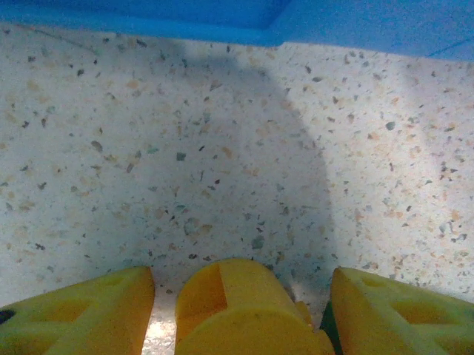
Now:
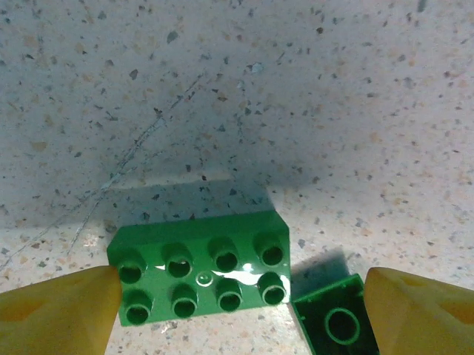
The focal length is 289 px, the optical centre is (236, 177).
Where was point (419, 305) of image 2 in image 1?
on the gripper
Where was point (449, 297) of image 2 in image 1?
on the gripper
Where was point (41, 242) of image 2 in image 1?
out of view
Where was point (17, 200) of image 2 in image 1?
out of view
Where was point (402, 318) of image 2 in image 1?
on the gripper
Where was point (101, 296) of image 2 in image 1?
on the gripper
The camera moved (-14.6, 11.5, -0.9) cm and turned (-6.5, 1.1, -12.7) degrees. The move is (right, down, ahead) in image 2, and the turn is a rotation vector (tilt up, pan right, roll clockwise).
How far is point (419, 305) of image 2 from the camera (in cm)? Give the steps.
In image 1: it moves with the camera, so can't triangulate
Estimated depth ≈ 6.5 cm
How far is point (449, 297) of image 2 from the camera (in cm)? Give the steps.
In image 1: it moves with the camera, so can't triangulate
Estimated depth ≈ 6.9 cm
